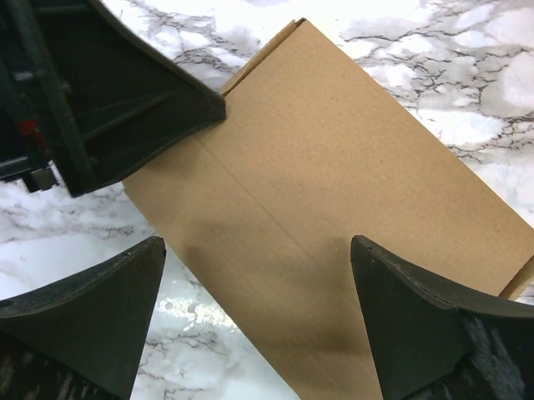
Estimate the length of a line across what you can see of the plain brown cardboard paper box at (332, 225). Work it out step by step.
Physical size ≈ 13.8 cm
Endpoints: (234, 320), (429, 132)
Size in the image = √((429 − 234)² + (320 − 132)²) = 271 px
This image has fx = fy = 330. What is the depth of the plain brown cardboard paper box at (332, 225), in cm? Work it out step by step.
Distance = focal length × physical size / size in the image = 330 × 13.8 / 271 = 16.8 cm
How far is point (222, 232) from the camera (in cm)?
16.9
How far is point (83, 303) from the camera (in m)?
0.09
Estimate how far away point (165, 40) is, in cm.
24.4
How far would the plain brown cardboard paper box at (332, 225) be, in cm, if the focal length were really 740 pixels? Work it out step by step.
Distance = focal length × physical size / size in the image = 740 × 13.8 / 271 = 37.7 cm
